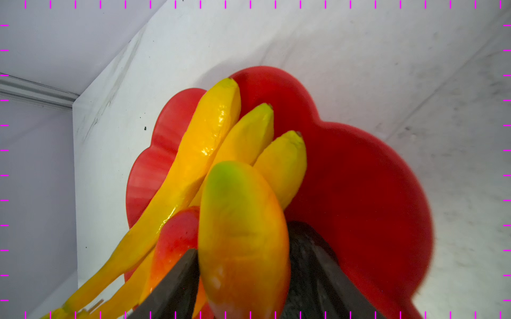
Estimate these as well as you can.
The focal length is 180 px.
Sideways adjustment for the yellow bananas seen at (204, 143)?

0.035 m left

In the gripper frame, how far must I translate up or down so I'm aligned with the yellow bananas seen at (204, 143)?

0.032 m up

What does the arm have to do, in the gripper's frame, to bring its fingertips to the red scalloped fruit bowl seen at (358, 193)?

0.062 m right, 0.023 m up, 0.019 m forward

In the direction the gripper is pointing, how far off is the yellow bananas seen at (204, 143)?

0.064 m

